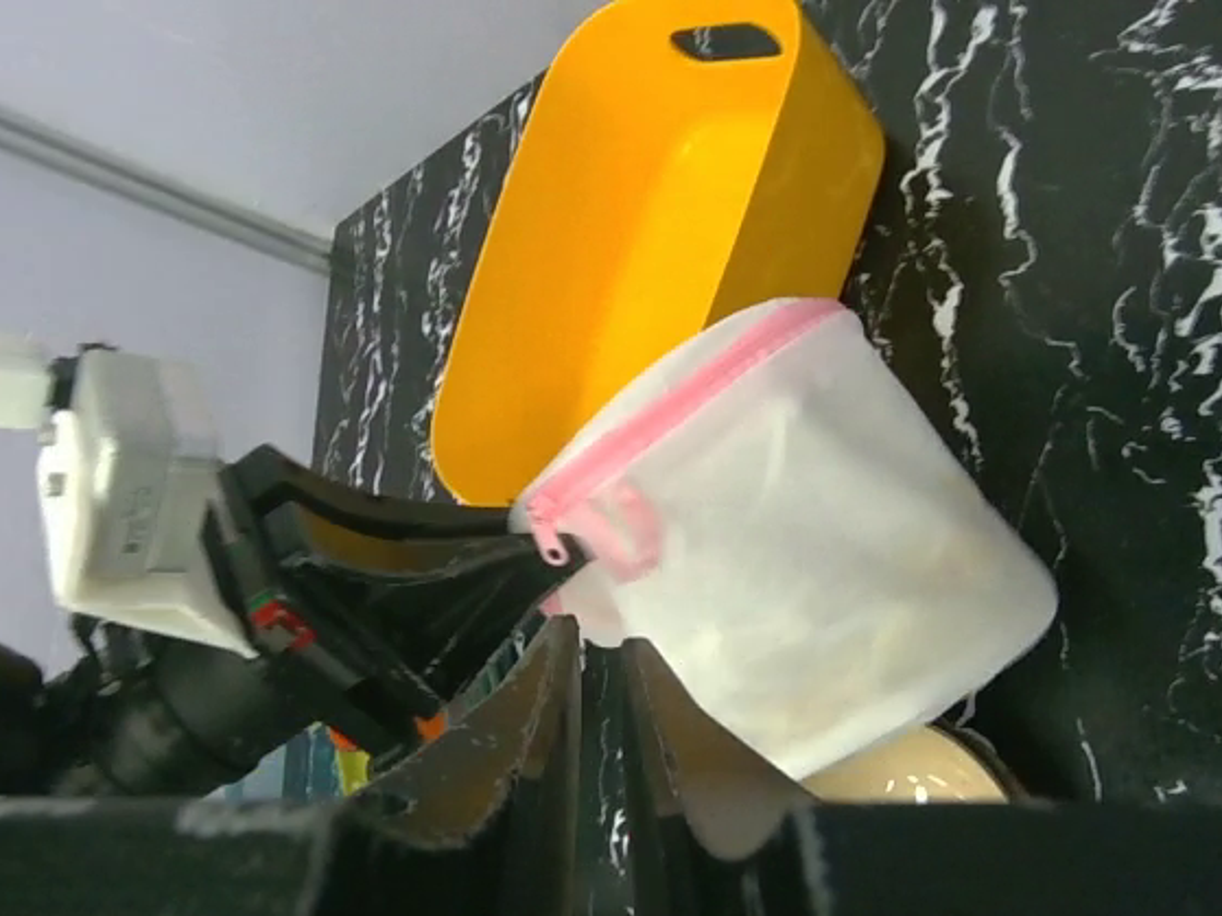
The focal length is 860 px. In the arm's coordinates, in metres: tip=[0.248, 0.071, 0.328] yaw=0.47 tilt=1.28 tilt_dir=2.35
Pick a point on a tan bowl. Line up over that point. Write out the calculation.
Tan bowl: pixel (921, 766)
Going straight down, the gripper lands at: (1120, 718)
Offset right in the picture ≈ -0.073 m
Offset up in the picture ≈ -0.019 m
Picture right, in the arm's axes = (cos(yaw), sin(yaw)) = (cos(0.47), sin(0.47)) = (0.892, 0.453)
Picture up, in the arm's axes = (-sin(yaw), cos(yaw)) = (-0.453, 0.892)
Move = offset right × picture right + offset up × picture up = -0.073 × (0.892, 0.453) + (-0.019) × (-0.453, 0.892) = (-0.057, -0.050) m
Goal = tip + move = (0.248, 0.071) + (-0.057, -0.050) = (0.191, 0.021) m
Length of the move = √((-0.057)² + (-0.050)²) = 0.076 m
Lined up already (within 0.02 m)? 0.076 ≥ 0.02, so no
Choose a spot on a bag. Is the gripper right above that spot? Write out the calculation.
Bag: pixel (770, 508)
Going straight down, the gripper lands at: (1120, 718)
Offset right in the picture ≈ -0.043 m
Offset up in the picture ≈ 0.062 m
Picture right, in the arm's axes = (cos(yaw), sin(yaw)) = (cos(0.47), sin(0.47)) = (0.892, 0.453)
Picture up, in the arm's axes = (-sin(yaw), cos(yaw)) = (-0.453, 0.892)
Move = offset right × picture right + offset up × picture up = -0.043 × (0.892, 0.453) + 0.062 × (-0.453, 0.892) = (-0.066, 0.036) m
Goal = tip + move = (0.248, 0.071) + (-0.066, 0.036) = (0.182, 0.107) m
Length of the move = √((-0.066)² + 0.036²) = 0.075 m
Lined up (within 0.02 m)? 0.075 ≥ 0.02, so no
